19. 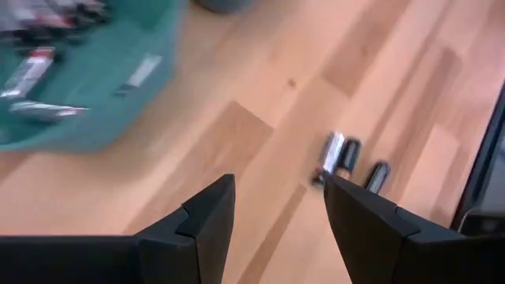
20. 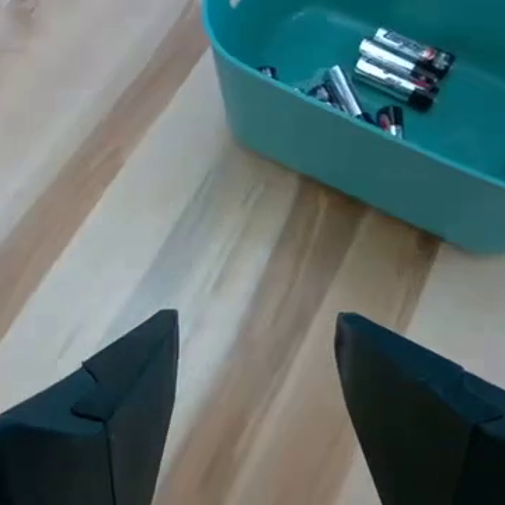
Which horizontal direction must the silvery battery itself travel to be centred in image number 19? Right
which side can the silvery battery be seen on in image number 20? Right
